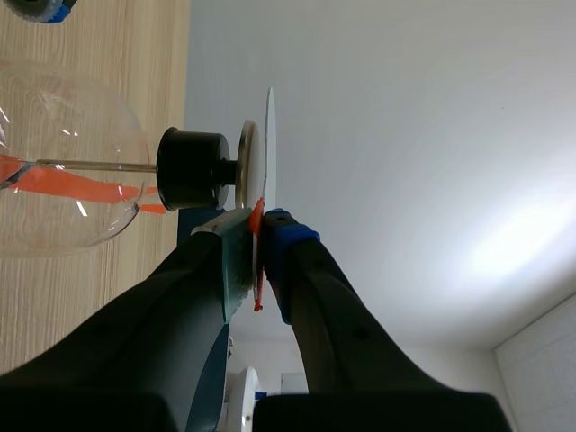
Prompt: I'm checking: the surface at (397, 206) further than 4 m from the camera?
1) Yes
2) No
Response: 2

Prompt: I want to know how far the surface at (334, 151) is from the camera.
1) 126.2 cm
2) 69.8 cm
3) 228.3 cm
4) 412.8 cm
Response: 1

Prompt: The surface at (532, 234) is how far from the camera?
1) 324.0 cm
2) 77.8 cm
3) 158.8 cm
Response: 3

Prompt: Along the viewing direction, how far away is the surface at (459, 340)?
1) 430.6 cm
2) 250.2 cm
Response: 2

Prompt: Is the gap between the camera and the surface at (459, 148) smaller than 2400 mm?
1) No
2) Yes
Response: 2

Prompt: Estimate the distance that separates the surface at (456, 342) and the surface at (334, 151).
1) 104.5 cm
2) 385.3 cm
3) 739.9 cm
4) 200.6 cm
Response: 4

